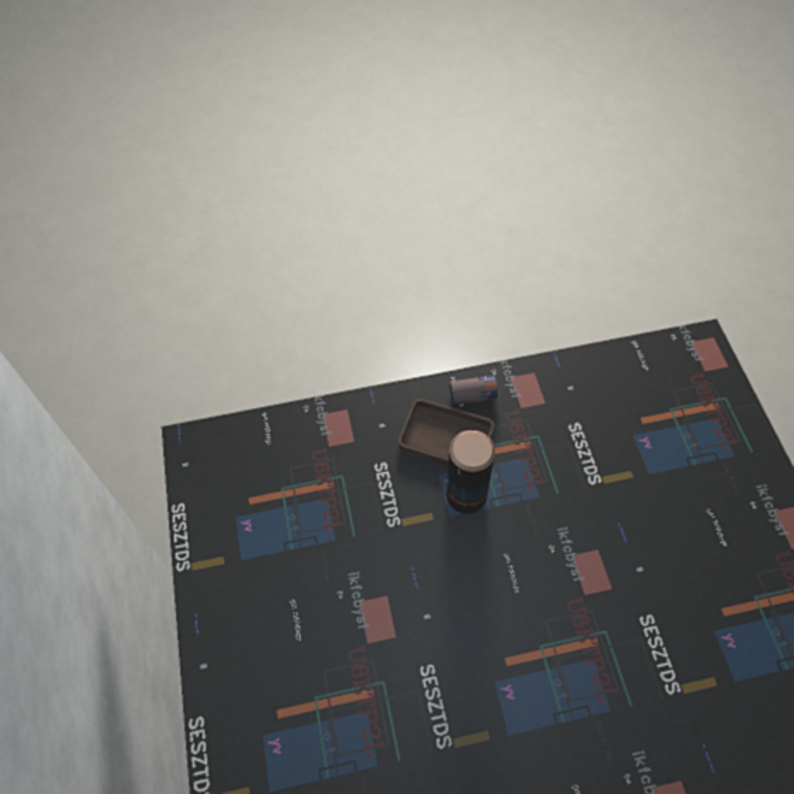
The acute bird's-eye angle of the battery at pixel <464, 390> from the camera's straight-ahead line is 83°.
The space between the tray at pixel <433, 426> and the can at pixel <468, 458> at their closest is 7 millimetres.
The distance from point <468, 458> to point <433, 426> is 178 millimetres.
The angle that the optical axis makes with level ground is 59°.
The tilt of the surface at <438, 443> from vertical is 90°.
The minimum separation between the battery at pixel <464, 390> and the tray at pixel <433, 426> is 7 millimetres.
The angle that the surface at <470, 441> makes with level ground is 1°.
